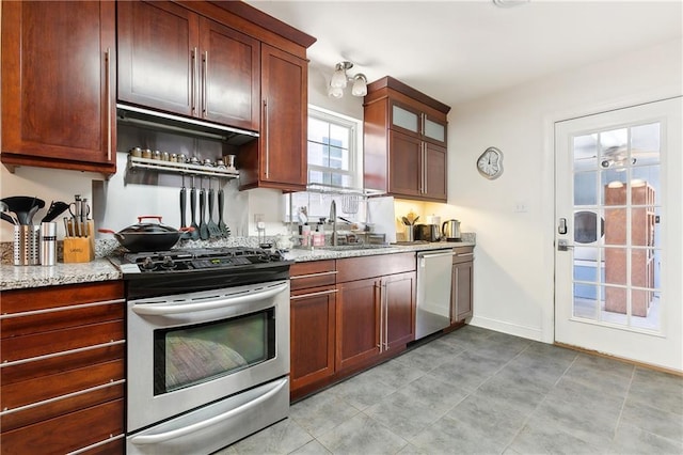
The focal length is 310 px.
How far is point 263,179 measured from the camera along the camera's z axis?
7.14 ft

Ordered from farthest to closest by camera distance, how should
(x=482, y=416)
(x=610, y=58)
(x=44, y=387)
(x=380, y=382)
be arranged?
(x=610, y=58) → (x=380, y=382) → (x=482, y=416) → (x=44, y=387)

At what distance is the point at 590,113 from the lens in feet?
9.25

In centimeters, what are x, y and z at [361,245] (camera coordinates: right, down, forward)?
(19, 17, 297)

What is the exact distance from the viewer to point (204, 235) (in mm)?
2141

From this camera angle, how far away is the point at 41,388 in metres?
1.16

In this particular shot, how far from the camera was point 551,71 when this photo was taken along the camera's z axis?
2.95 metres

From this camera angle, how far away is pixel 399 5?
2.06 meters

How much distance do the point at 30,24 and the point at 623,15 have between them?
3471mm

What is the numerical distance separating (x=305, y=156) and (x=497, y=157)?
2.22m

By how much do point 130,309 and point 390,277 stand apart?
1.77m

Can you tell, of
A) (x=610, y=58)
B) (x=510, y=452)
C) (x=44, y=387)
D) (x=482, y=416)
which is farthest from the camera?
(x=610, y=58)

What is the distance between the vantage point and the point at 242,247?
2.19 m

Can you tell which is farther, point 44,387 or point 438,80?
point 438,80

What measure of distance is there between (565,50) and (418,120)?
1344mm

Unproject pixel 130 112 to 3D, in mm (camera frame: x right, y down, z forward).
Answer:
(-1202, -655, 1778)

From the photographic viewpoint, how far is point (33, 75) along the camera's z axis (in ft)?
4.67

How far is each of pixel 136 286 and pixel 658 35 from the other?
388 cm

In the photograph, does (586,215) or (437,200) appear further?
(437,200)

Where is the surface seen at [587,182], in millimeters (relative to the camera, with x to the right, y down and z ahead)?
(2253, -415, 2855)

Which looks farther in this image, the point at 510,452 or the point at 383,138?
the point at 383,138

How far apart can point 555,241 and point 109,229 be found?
11.9 ft

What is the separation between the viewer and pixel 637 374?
7.83 ft
